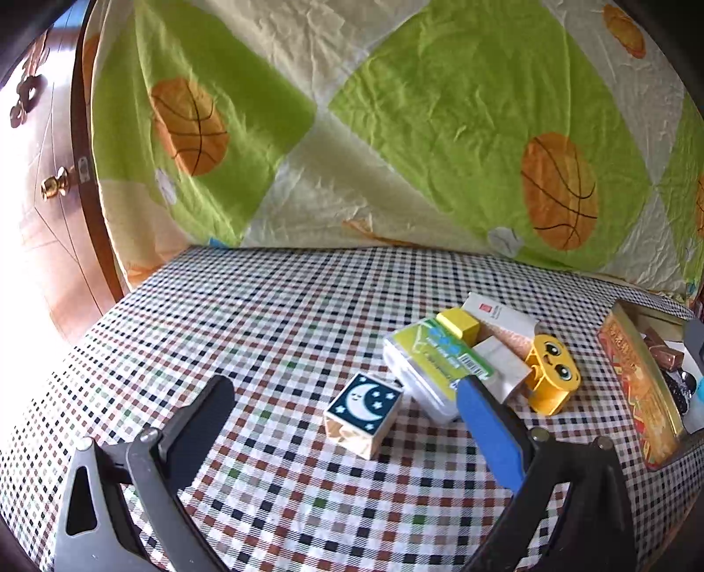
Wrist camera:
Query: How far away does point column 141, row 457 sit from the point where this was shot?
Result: 5.1 centimeters
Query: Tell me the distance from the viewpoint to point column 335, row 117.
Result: 26.6 centimeters
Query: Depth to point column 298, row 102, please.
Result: 26.0 centimeters
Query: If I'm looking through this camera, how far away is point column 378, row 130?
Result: 26.2 centimeters
